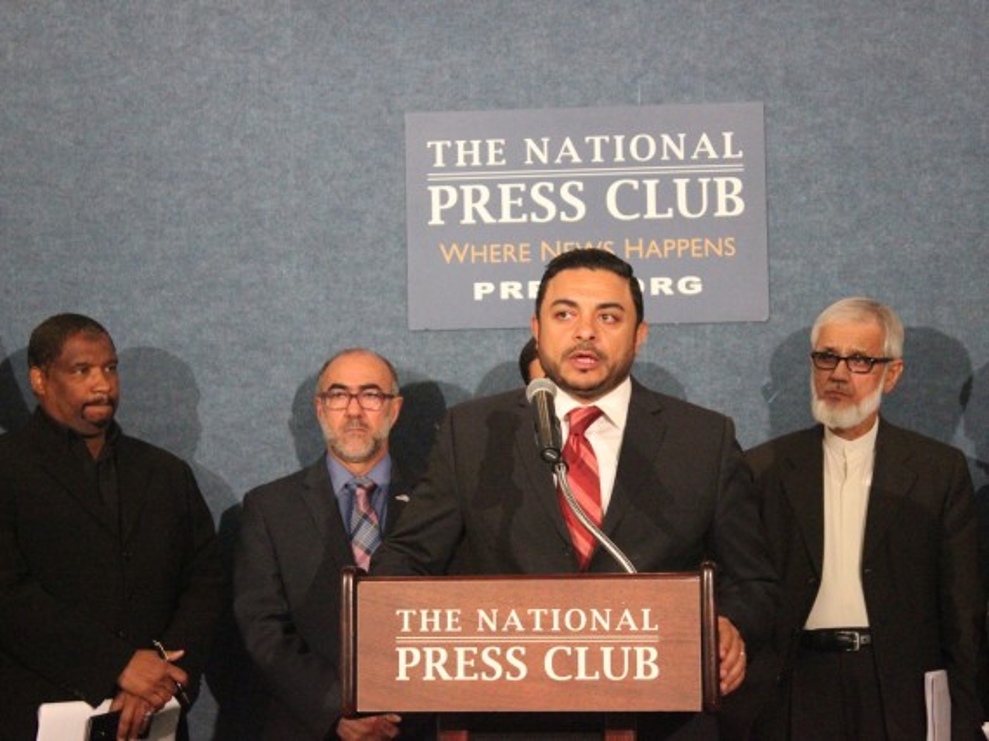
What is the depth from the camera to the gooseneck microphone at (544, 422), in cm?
221.3
